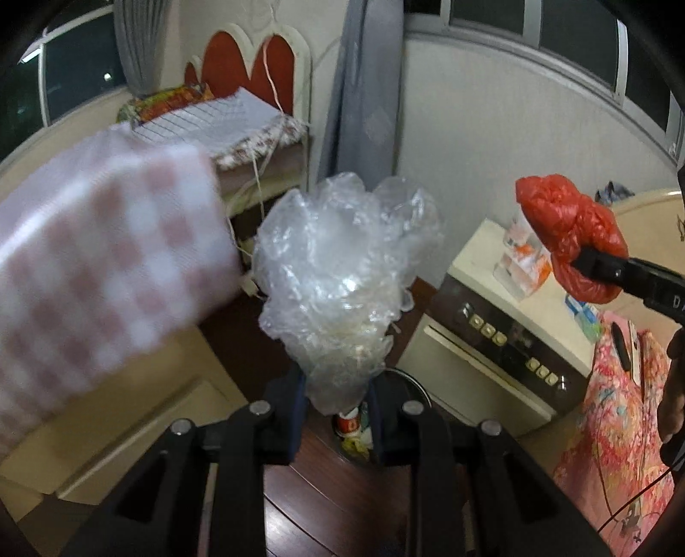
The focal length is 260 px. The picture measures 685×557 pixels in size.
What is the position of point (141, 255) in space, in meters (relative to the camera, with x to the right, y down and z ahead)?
(-0.093, -0.017, 0.101)

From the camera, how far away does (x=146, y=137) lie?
93.6cm

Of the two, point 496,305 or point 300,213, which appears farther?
point 496,305

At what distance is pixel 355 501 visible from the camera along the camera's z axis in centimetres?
53.4

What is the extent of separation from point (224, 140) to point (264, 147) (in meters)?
0.165

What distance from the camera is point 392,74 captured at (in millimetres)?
483

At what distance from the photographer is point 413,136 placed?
0.684 m

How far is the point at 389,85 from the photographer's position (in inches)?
19.70

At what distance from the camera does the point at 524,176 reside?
1.692ft

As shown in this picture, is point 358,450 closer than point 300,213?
No

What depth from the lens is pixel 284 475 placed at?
1.889ft

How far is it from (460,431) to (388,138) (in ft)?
2.330

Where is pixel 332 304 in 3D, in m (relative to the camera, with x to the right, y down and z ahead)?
(-0.001, 0.004, 0.086)

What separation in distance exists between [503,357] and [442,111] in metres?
0.671

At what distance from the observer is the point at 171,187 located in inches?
3.80

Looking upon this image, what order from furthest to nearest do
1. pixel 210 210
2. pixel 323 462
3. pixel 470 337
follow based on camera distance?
1. pixel 323 462
2. pixel 470 337
3. pixel 210 210

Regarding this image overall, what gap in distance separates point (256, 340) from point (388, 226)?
85.6 cm

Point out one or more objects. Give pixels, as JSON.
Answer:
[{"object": "crumpled clear plastic bag", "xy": [342, 274]}]
